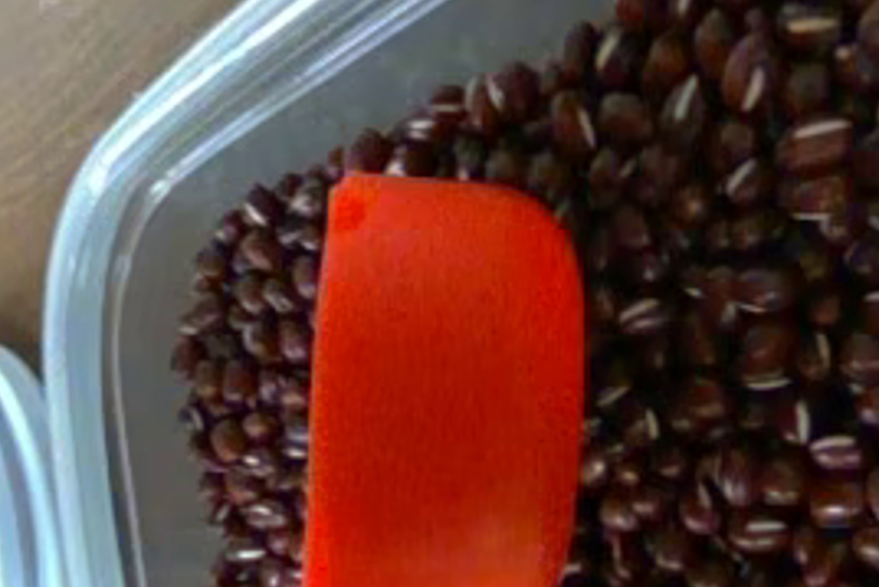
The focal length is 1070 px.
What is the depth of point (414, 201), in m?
0.12
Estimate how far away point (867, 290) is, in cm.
11.4
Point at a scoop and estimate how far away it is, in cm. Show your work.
Location: (447, 319)
Edges: (310, 481), (572, 500)
Size in pixels = sqrt((572 - 310)^2 + (500 - 481)^2) = 263 px
True size: about 3.0 cm
Depth = focal length * true size / size in pixels = 1070 * 3.0 / 263 = 12.2 cm
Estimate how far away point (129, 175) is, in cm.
17.3
